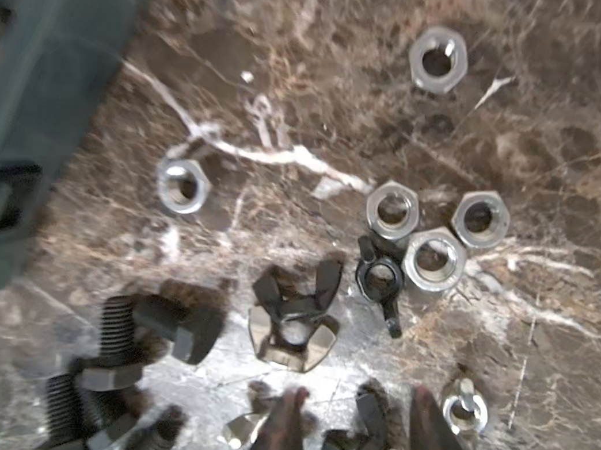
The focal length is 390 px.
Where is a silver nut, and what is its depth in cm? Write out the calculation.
Position in the image: (483, 238)
Edge pixels: (451, 221), (509, 218)
Apparent size = sqrt((509 - 451)^2 + (221 - 218)^2) = 58 px
Actual size ≈ 2.2 cm
Depth = focal length * actual size / apparent size = 390 * 2.2 / 58 = 14.8 cm
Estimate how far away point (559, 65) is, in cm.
15.3
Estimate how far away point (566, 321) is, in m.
0.163
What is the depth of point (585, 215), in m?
0.158
